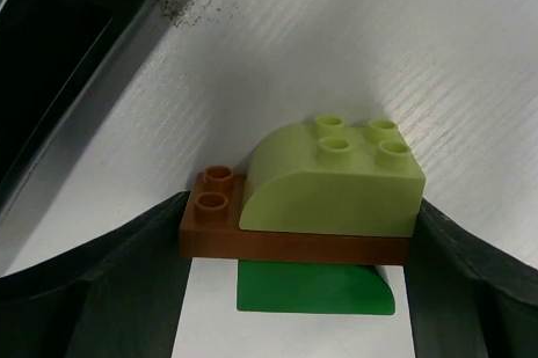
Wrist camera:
If this image were a map with north pointing down, which of the green brick seen at (x=311, y=289) or the lime brick seen at (x=334, y=175) would lie further north?
The green brick
Which piece, right or left, would the orange-brown brick seen at (x=212, y=217) land in if the picture were sliced top to bottom at a point between the orange-brown brick seen at (x=212, y=217) and the green brick seen at (x=311, y=289)?
Left
When a scanner sweeps this picture from top to bottom, does it reach the lime brick seen at (x=334, y=175) later than the green brick seen at (x=311, y=289)?
No
If you cut the photo vertically between the orange-brown brick seen at (x=212, y=217) and the green brick seen at (x=311, y=289), would the green brick seen at (x=311, y=289) be on the right-hand piece?
Yes
